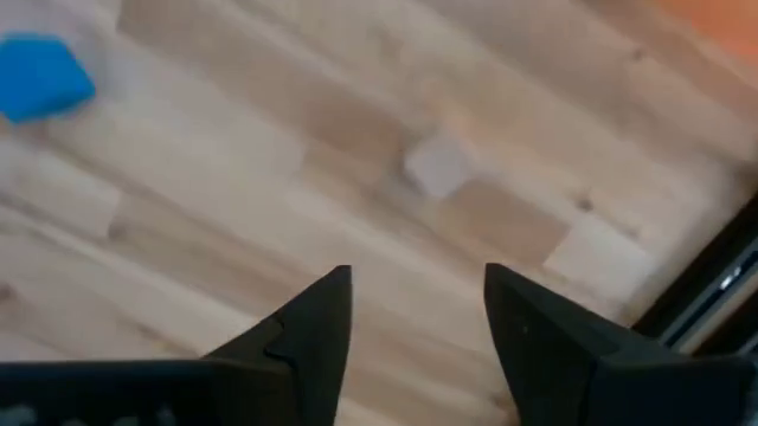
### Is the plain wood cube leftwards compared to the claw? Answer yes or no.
No

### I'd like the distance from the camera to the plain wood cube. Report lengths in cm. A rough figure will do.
23 centimeters

